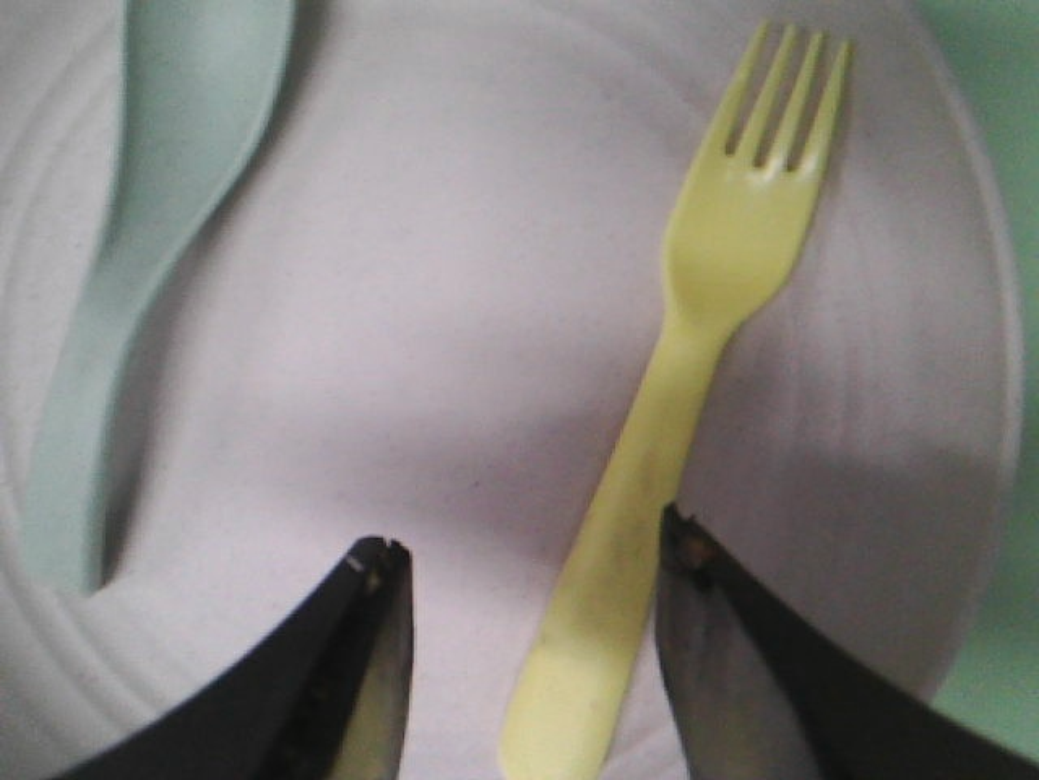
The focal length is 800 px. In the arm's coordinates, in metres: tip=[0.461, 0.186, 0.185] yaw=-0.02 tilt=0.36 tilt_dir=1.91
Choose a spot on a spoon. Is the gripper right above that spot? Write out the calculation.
Spoon: pixel (132, 309)
Spot straight below the gripper: (566, 511)
Offset right in the image ≈ -0.088 m
Offset up in the image ≈ 0.045 m
Image right, in the arm's axes = (cos(yaw), sin(yaw)) = (cos(-0.02), sin(-0.02)) = (1.000, -0.020)
Image up, in the arm's axes = (-sin(yaw), cos(yaw)) = (0.020, 1.000)
Move = offset right × image right + offset up × image up = -0.088 × (1.000, -0.020) + 0.045 × (0.020, 1.000) = (-0.087, 0.047) m
Goal = tip + move = (0.461, 0.186) + (-0.087, 0.047) = (0.374, 0.233) m
Distance to move = √((-0.087)² + 0.047²) = 0.099 m
Lined up (within 0.02 m)? 0.099 ≥ 0.02, so no
